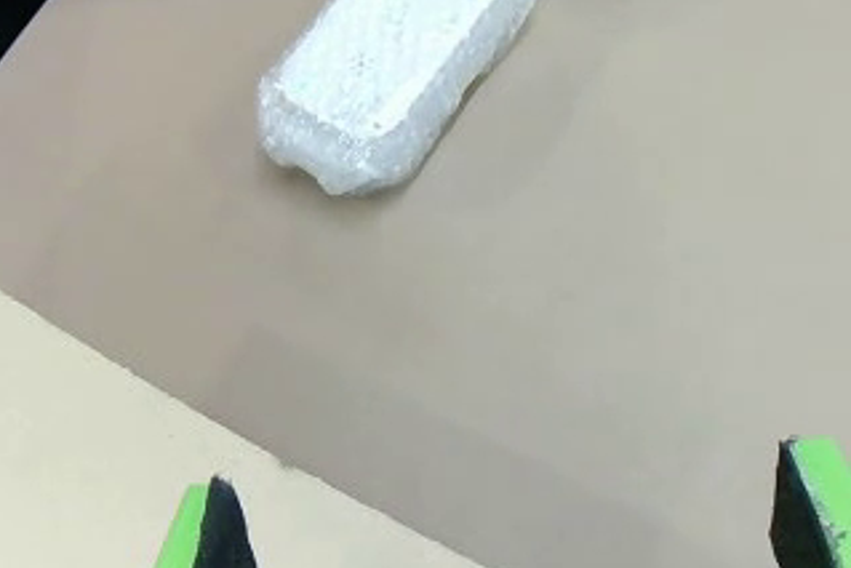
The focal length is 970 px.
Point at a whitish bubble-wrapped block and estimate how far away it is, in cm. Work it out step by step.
Position in the image: (356, 105)
Endpoints: (334, 0), (462, 95)
Size in the image = sqrt((462 - 334)^2 + (95 - 0)^2) = 159 px
Real size ≈ 8.3 cm
Distance from the camera = focal length * real size / size in the image = 970 * 8.3 / 159 = 50.6 cm
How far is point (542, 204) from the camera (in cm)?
49.8
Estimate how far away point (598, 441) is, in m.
0.450
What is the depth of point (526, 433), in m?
0.453
